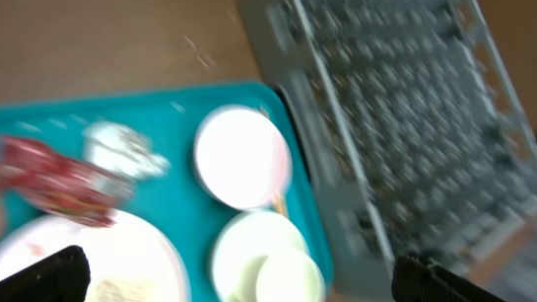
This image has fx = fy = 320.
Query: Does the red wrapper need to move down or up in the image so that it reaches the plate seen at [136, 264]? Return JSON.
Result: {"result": "down"}
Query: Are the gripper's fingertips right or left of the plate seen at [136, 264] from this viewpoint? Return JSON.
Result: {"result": "right"}
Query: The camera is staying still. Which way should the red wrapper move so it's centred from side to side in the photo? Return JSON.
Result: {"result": "right"}
